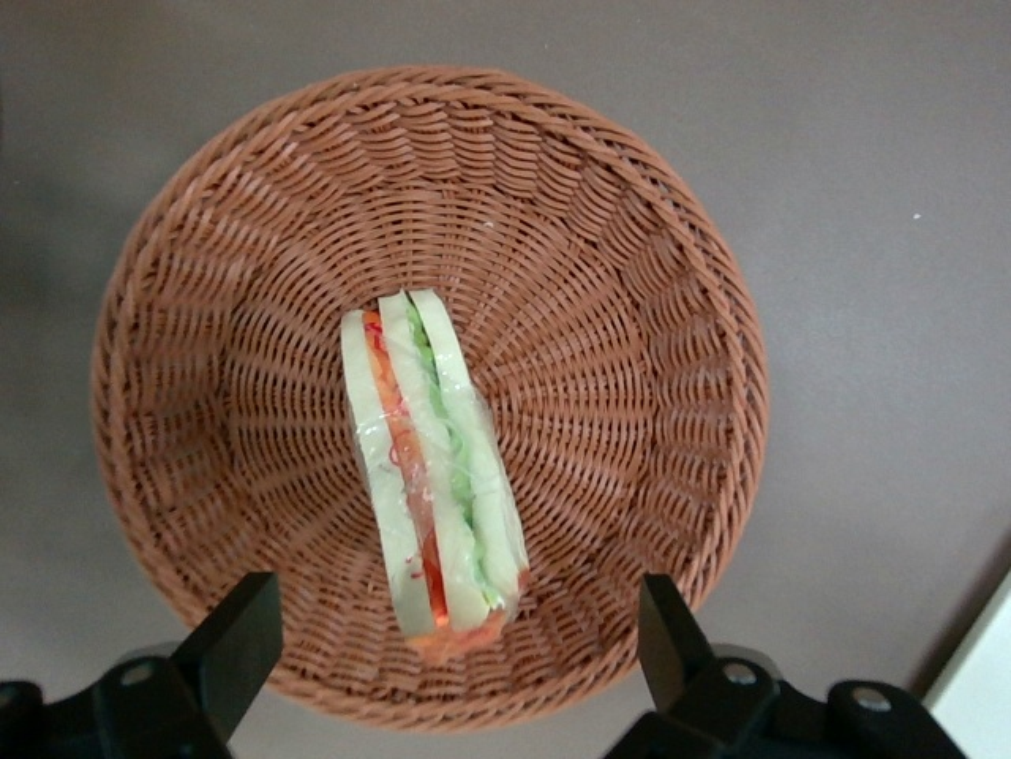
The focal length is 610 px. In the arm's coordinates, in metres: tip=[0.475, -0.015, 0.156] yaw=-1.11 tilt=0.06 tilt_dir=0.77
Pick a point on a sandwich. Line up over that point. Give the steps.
Sandwich: at (432, 468)
Where the gripper would land: (477, 518)
Error right in the picture ~ -0.017 m
Error up in the picture ~ 0.015 m
Picture right, in the arm's axes = (cos(yaw), sin(yaw)) = (cos(-1.11), sin(-1.11)) = (0.445, -0.896)
Picture up, in the arm's axes = (-sin(yaw), cos(yaw)) = (0.896, 0.445)
Move = error right * picture right + error up * picture up = -0.017 * (0.445, -0.896) + 0.015 * (0.896, 0.445) = (0.006, 0.022) m
Target = tip + move = (0.475, -0.015) + (0.006, 0.022) = (0.481, 0.007) m
Distance to move = sqrt(0.006**2 + 0.022**2) = 0.023 m
Lined up before moving (within 0.02 m)? 0.023 >= 0.02, so no
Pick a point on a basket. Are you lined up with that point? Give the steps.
Basket: at (632, 317)
Where the gripper would land: (477, 518)
Error right in the picture ~ 0.071 m
Error up in the picture ~ 0.070 m
Picture right, in the arm's axes = (cos(yaw), sin(yaw)) = (cos(-1.11), sin(-1.11)) = (0.445, -0.896)
Picture up, in the arm's axes = (-sin(yaw), cos(yaw)) = (0.896, 0.445)
Move = error right * picture right + error up * picture up = 0.071 * (0.445, -0.896) + 0.070 * (0.896, 0.445) = (0.094, -0.032) m
Target = tip + move = (0.475, -0.015) + (0.094, -0.032) = (0.569, -0.047) m
Distance to move = sqrt(0.094**2 + (-0.032)**2) = 0.099 m
Lined up (within 0.02 m)? 0.099 >= 0.02, so no
